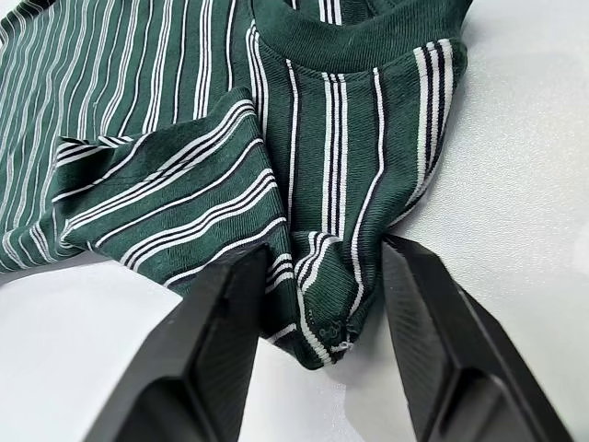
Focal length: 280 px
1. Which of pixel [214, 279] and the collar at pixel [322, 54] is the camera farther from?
The collar at pixel [322, 54].
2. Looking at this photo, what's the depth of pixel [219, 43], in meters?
0.157m.
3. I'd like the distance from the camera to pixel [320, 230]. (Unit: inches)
4.1in.
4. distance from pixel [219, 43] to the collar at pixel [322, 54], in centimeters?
8.0cm.
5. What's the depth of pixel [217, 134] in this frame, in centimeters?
12.5cm.
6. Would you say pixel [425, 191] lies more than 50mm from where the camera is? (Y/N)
Y.
